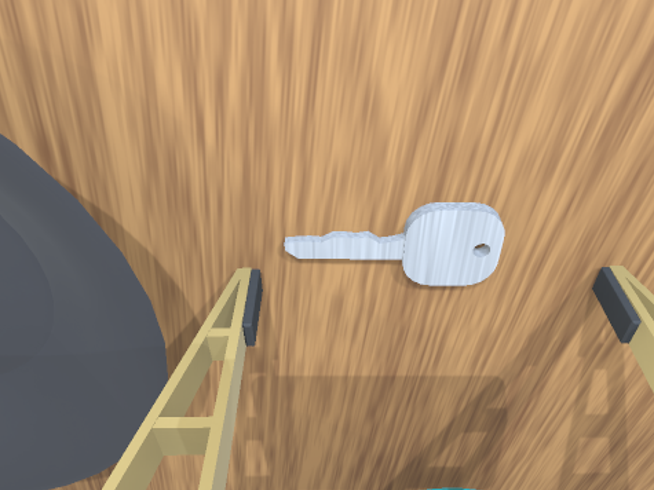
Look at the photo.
<question>Depth reading at the key near (422, 244)? A rough figure will do. Don't use digits.</question>
<answer>Twelve centimetres.</answer>
<question>Camera-wise, pixel (526, 70) or pixel (413, 460), which is closer?</question>
<answer>Pixel (526, 70).</answer>
<question>How far back from the lens is pixel (284, 295)? A rough figure will do. Don't use digits.</question>
<answer>Fourteen centimetres.</answer>
<question>Compute the depth of pixel (130, 251) in camera coordinates. A rough figure will do. Don't use digits.</question>
<answer>Thirteen centimetres.</answer>
<question>i need the depth for pixel (278, 474)
A rough figure will do. Don't use digits.</question>
<answer>Nineteen centimetres.</answer>
